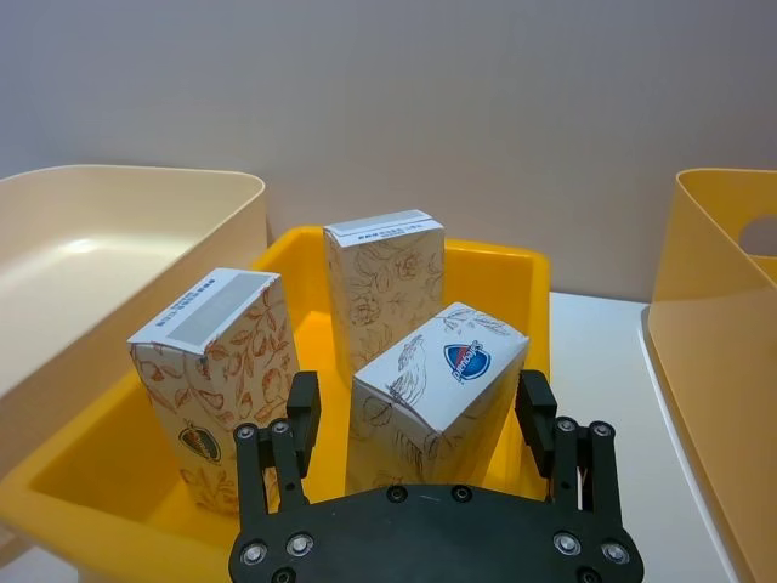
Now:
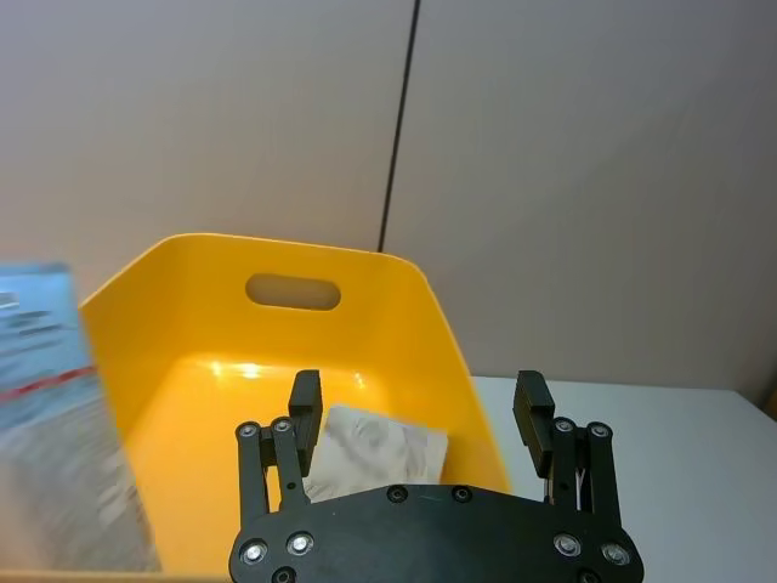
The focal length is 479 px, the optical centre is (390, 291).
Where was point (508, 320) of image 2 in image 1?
out of view
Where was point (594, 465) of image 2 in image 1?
on the gripper
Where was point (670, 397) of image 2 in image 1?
out of view
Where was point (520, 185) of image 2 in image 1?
out of view
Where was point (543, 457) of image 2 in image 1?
on the gripper
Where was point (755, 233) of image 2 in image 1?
out of view
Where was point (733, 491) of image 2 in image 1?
out of view
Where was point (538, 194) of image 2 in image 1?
out of view
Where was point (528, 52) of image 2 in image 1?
out of view
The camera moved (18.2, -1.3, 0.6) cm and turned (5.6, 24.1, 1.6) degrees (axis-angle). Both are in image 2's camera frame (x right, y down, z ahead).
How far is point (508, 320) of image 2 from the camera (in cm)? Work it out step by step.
Same point in image 1: out of view, so can't triangulate
Depth by eye ~ 45.9 cm
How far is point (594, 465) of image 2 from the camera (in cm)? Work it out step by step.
Same point in image 1: it moves with the camera, so can't triangulate
Depth by eye ~ 13.8 cm
